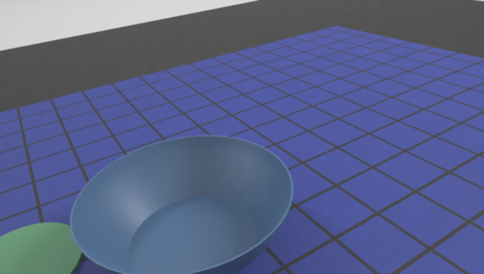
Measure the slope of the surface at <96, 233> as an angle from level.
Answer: 58°
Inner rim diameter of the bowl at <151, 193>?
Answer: 160 mm
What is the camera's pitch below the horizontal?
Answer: 29°
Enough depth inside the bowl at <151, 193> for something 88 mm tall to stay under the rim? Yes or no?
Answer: no
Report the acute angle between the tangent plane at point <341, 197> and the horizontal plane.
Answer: 0°
